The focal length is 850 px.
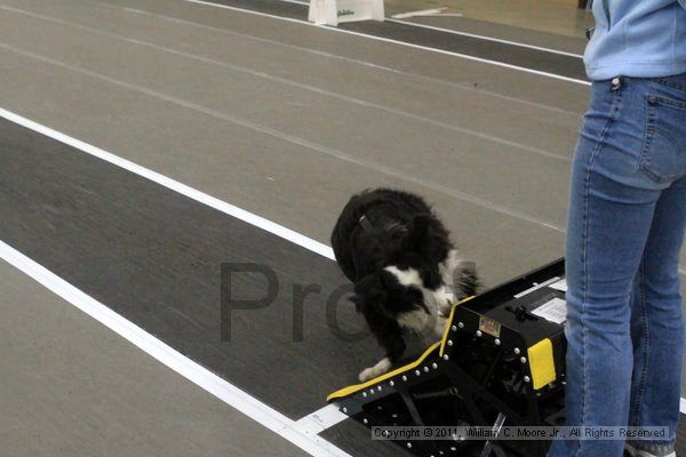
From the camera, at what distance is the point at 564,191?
16.2 ft

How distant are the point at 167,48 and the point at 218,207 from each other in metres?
4.21

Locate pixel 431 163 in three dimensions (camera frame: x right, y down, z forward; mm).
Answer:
(560, -408, 5363)

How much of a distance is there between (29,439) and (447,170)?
3209 mm

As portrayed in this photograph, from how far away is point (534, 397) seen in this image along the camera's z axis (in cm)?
227

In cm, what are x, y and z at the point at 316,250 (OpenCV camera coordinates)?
(-13, 11, 412)

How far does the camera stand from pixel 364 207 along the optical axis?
324 cm

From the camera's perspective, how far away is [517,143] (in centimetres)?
579

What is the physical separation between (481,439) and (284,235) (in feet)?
6.61

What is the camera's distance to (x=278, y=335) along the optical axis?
3.38 meters

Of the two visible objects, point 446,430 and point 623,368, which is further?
point 446,430

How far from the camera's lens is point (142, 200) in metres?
4.68

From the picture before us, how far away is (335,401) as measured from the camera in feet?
9.51

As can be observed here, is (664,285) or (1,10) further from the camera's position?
(1,10)

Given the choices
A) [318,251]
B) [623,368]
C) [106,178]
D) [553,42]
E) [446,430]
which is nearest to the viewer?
[623,368]

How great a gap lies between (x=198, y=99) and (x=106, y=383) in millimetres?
3972

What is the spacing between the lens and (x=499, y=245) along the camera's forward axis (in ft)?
13.9

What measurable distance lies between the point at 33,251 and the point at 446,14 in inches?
299

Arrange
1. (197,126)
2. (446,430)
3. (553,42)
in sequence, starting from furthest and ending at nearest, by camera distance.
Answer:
(553,42)
(197,126)
(446,430)

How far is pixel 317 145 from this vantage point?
5672 mm

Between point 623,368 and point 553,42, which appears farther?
point 553,42

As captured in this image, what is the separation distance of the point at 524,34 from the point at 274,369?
284 inches

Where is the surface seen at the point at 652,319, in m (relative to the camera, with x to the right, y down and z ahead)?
(0.84, 0.25, 2.31)
